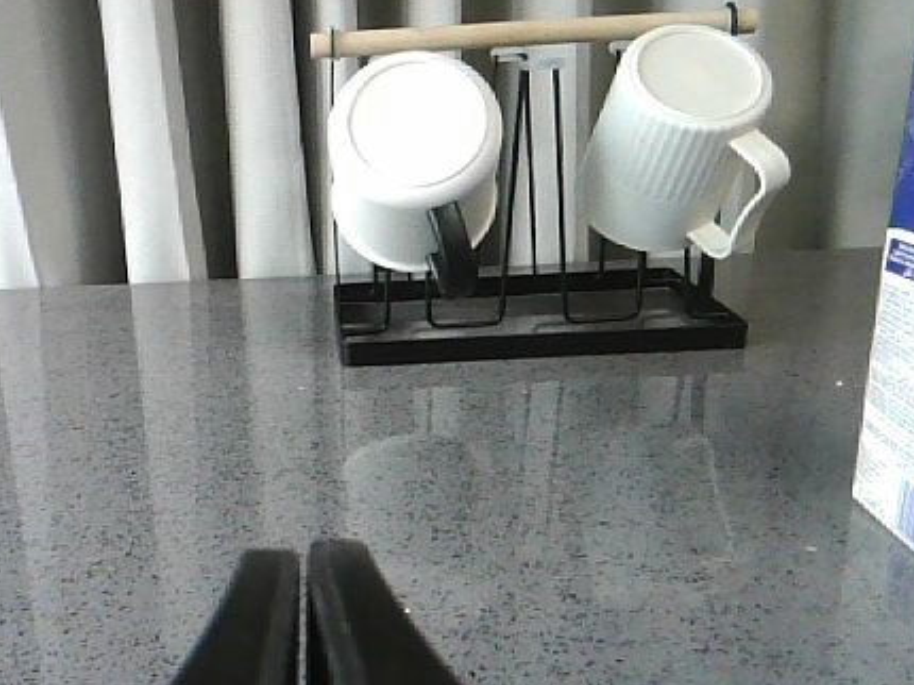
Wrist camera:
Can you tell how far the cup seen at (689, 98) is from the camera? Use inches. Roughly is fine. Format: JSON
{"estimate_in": 20}
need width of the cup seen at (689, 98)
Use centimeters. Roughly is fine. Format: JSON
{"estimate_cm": 10}
